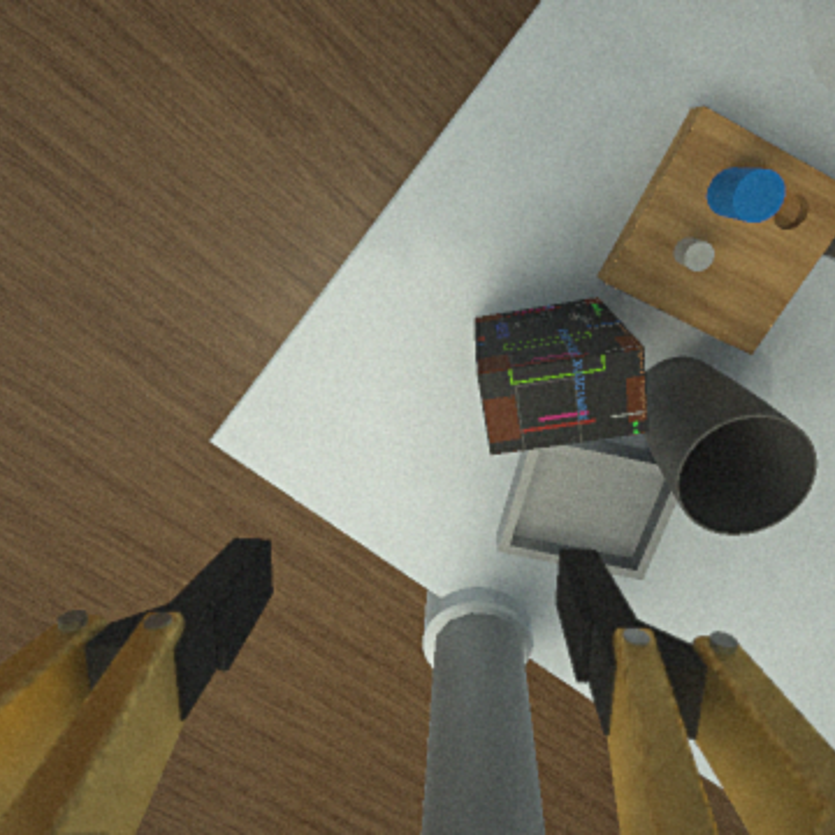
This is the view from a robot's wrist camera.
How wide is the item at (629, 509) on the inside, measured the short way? 8.1 cm
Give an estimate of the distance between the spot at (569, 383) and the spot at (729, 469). 15.0 cm
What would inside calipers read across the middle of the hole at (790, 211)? 2.0 cm
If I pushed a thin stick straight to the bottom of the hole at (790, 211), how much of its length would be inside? 1.0 cm
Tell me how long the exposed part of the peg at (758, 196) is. 3.7 cm
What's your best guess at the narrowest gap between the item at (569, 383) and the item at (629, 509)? 3.7 cm
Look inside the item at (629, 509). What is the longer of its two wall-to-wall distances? 9.9 cm
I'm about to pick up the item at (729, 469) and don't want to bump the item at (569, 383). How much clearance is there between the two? 2.2 cm
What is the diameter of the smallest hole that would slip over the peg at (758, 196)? 2.6 cm
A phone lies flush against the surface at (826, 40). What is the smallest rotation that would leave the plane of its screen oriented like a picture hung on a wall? 0°
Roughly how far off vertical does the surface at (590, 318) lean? 0°
